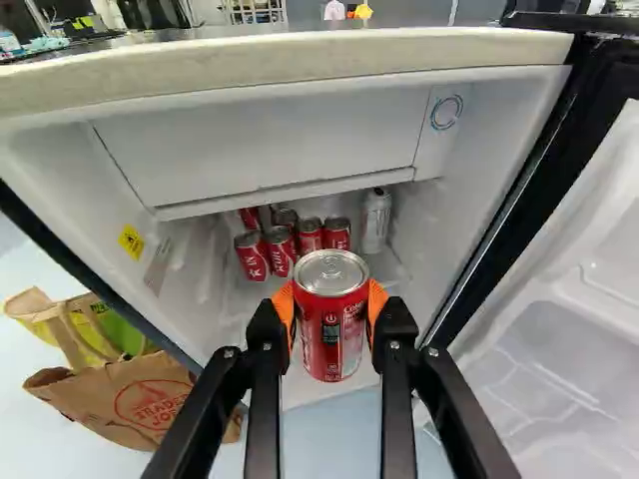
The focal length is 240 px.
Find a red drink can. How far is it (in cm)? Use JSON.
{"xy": [337, 225], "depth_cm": 47.4}
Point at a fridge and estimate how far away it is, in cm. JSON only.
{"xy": [497, 135], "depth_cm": 24.0}
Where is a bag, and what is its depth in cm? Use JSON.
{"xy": [127, 401], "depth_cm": 51.9}
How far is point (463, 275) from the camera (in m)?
0.351
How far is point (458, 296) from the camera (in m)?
0.367
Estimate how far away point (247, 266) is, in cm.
46.3
